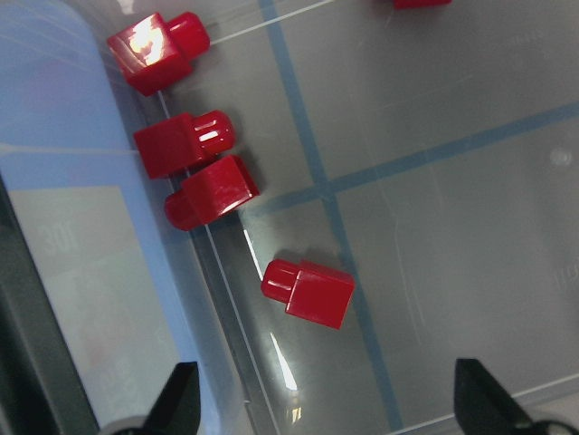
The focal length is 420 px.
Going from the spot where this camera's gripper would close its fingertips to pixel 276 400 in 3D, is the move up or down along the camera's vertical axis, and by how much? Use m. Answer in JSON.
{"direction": "down", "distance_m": 0.075}

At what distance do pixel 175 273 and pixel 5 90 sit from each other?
0.13 m

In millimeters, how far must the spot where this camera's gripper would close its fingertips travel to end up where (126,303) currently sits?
98

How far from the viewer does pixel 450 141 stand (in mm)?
288

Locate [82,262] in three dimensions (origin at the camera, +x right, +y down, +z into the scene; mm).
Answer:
(-86, 18, 173)

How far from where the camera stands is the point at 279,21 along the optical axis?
28.5 centimetres

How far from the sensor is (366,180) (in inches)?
11.52

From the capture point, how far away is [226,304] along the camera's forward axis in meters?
0.30

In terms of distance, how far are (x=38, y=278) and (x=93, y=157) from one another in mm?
96

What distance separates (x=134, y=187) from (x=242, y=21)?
0.14 m

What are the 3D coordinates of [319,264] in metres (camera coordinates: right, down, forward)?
(0.020, 0.032, 0.298)

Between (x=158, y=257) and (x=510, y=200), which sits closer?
(x=158, y=257)

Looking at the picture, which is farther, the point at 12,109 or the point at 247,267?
the point at 247,267

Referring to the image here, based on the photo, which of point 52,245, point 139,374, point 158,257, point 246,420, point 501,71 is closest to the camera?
point 52,245

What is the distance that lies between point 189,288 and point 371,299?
0.13m

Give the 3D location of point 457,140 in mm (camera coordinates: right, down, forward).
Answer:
(113, -54, 287)

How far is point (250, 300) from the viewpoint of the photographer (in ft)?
0.99

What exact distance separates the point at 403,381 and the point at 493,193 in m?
0.15

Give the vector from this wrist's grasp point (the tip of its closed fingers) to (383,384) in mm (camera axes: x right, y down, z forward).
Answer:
(54, 62, 144)

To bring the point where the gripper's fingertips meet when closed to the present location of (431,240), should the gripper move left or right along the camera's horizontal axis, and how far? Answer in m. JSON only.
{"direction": "right", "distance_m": 0.086}

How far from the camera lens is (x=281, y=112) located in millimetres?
291

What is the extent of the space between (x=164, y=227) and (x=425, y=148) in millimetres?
182

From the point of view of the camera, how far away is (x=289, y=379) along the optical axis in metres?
0.31

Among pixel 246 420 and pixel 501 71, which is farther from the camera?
pixel 246 420

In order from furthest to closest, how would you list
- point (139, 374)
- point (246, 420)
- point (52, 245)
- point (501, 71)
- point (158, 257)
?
point (246, 420), point (501, 71), point (158, 257), point (139, 374), point (52, 245)

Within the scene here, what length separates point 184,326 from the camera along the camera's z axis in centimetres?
25.1

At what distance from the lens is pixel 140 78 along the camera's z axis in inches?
10.33
